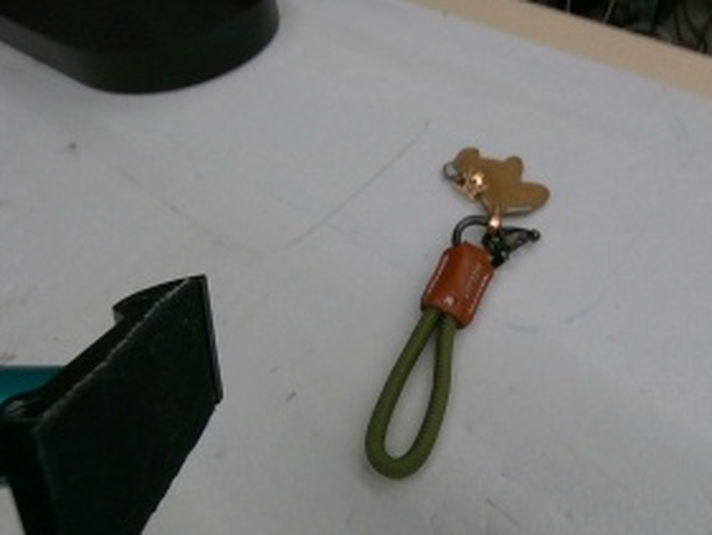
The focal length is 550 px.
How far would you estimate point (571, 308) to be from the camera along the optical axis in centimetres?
22.5

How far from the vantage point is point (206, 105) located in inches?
13.98

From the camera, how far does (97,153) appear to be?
0.337 metres

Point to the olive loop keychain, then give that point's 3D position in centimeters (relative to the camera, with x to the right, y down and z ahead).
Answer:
(439, 333), at (3.4, 2.6, 21.8)

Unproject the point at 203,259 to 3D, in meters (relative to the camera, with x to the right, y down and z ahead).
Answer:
(-0.071, -0.004, 0.271)

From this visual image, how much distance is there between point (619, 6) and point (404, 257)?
1600 mm

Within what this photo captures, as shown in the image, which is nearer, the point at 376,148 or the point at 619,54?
the point at 376,148

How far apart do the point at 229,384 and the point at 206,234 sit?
0.284 ft

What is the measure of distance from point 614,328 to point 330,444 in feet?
0.402

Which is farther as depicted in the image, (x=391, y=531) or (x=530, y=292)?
(x=530, y=292)

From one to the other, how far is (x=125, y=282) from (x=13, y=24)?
0.238 m

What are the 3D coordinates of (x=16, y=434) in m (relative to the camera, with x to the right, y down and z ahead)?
(-0.033, 0.017, 0.058)

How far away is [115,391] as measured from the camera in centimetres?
6.9

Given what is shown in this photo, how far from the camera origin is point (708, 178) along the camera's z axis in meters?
0.261

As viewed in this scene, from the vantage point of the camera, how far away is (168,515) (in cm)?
19.7

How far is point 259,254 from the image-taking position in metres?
0.269

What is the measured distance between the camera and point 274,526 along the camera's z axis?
0.621ft

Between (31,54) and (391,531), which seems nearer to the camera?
(391,531)
